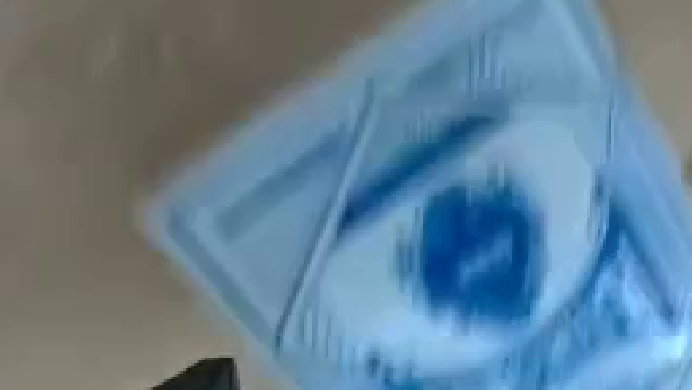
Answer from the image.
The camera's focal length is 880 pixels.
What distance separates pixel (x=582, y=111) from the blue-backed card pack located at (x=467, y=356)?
0.034 m

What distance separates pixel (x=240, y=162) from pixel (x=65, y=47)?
0.040 m

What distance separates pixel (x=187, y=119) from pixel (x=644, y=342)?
0.074 m

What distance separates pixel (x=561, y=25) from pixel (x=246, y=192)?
0.043 m

